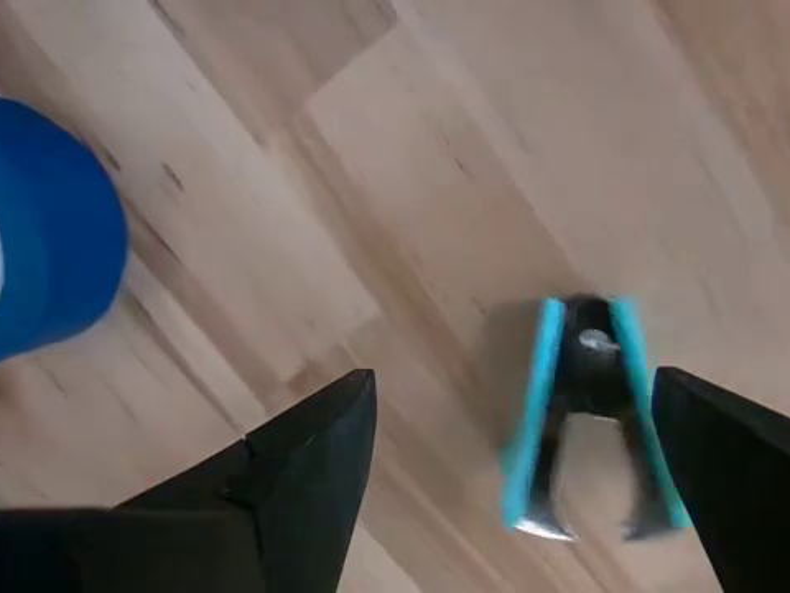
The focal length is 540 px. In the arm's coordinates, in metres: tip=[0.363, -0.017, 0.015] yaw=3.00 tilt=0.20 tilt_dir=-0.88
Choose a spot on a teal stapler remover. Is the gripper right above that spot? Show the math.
Teal stapler remover: pixel (586, 414)
Going straight down, the gripper lands at: (527, 370)
Error right in the image ≈ 0.014 m
Error up in the image ≈ -0.011 m
Image right, in the arm's axes = (cos(yaw), sin(yaw)) = (cos(3.00), sin(3.00)) = (-0.990, 0.141)
Image up, in the arm's axes = (-sin(yaw), cos(yaw)) = (-0.141, -0.990)
Move = error right · image right + error up · image up = 0.014 · (-0.990, 0.141) + (-0.011) · (-0.141, -0.990) = (-0.012, 0.013) m
Goal = tip + move = (0.363, -0.017) + (-0.012, 0.013) = (0.351, -0.004) m
Length of the move = √((-0.012)² + 0.013²) = 0.018 m
Lined up (within 0.02 m)? 0.018 < 0.02, so yes
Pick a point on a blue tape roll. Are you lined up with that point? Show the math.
Blue tape roll: pixel (2, 233)
Going straight down, the gripper lands at: (527, 370)
Error right in the image ≈ -0.106 m
Error up in the image ≈ 0.031 m
Image right, in the arm's axes = (cos(yaw), sin(yaw)) = (cos(3.00), sin(3.00)) = (-0.990, 0.141)
Image up, in the arm's axes = (-sin(yaw), cos(yaw)) = (-0.141, -0.990)
Move = error right · image right + error up · image up = -0.106 · (-0.990, 0.141) + 0.031 · (-0.141, -0.990) = (0.101, -0.046) m
Goal = tip + move = (0.363, -0.017) + (0.101, -0.046) = (0.464, -0.063) m
Length of the move = √(0.101² + (-0.046)²) = 0.111 m
Lined up (within 0.02 m)? 0.111 ≥ 0.02, so no
